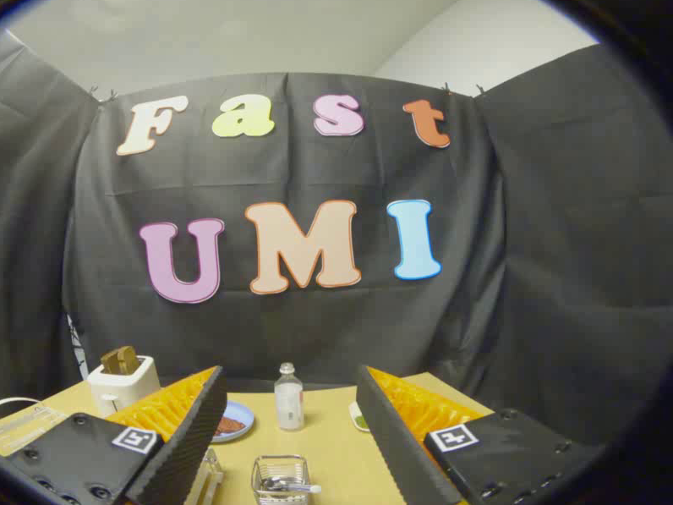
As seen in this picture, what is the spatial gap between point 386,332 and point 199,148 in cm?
95.5

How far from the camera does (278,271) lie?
2.689 feet

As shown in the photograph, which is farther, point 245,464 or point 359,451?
point 359,451

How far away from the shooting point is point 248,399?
627 millimetres

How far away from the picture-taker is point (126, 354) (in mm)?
451

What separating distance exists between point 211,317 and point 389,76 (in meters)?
2.145

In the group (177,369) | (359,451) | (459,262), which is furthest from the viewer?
(459,262)

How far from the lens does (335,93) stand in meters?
0.946

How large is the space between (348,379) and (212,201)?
79.4cm

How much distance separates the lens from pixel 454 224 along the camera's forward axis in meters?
0.949

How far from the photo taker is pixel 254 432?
0.464 metres

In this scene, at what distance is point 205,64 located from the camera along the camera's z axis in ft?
4.363

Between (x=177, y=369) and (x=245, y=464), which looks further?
(x=177, y=369)

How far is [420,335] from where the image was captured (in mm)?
862

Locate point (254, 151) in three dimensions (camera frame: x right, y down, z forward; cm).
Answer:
(-26.8, -39.5, 85.3)

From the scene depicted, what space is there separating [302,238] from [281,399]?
53.5 centimetres

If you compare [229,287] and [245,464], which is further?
[229,287]

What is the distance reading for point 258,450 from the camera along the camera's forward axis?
0.394m

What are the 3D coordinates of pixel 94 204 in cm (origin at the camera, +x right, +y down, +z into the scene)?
(-86.5, -21.8, 70.6)

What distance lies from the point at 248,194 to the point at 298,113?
415 mm

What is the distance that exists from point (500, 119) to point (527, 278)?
747mm

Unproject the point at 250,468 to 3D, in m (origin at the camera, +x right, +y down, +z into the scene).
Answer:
(-0.135, 0.445, 0.330)

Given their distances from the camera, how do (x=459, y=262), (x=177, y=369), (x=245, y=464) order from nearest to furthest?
(x=245, y=464) → (x=177, y=369) → (x=459, y=262)
